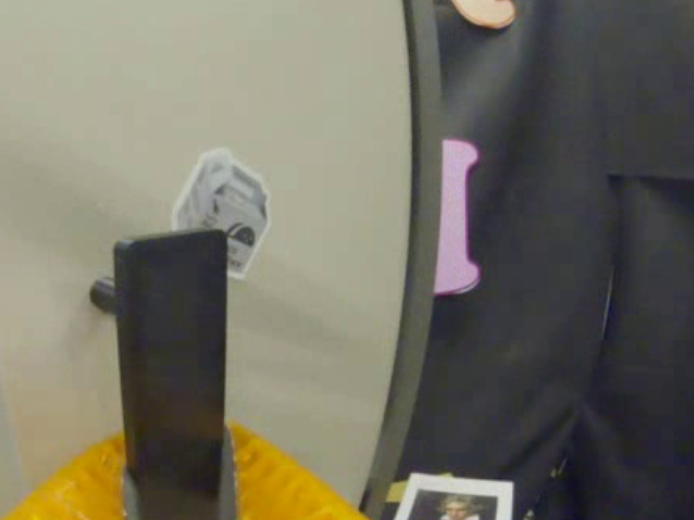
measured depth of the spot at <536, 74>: 37 cm
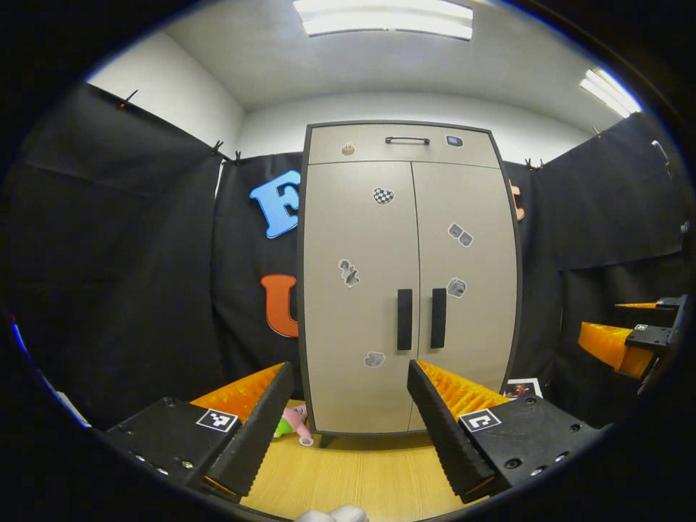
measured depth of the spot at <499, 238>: 47 cm
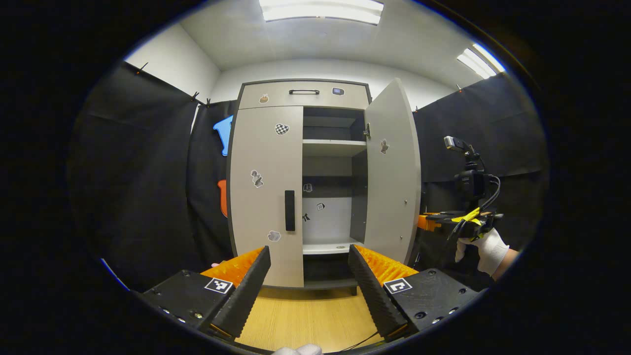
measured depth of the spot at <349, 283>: 55 cm
